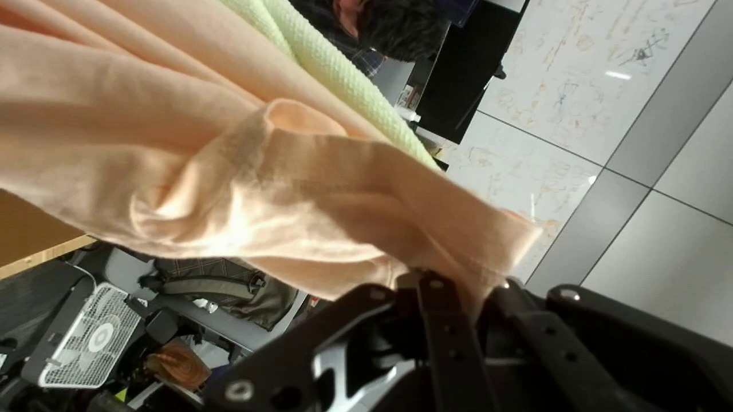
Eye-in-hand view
Can you tell me whether point x=364, y=164 or point x=626, y=206 is closer to the camera? Reply in plain English.
=> Point x=364, y=164 and point x=626, y=206 differ in depth, and the closer of them is point x=364, y=164.
Can you tell me whether point x=221, y=335 or point x=615, y=315 is closer to the camera? Reply in plain English.
=> Point x=221, y=335 and point x=615, y=315 differ in depth, and the closer of them is point x=615, y=315.
Can you tell me whether point x=558, y=155 or point x=270, y=297 is closer to the camera? Reply in plain English.
=> Point x=558, y=155 and point x=270, y=297 differ in depth, and the closer of them is point x=270, y=297.
Say the depth of point x=647, y=264. (Unit: feet) No need to be exact. Reply in plain English.
=> The distance between the lens and point x=647, y=264 is 9 ft.
How far off is point x=626, y=206 from point x=270, y=297? (Unit: feet) No need to be exact. Reply in plain English.
=> A straight line from point x=270, y=297 to point x=626, y=206 would be 8 ft long.
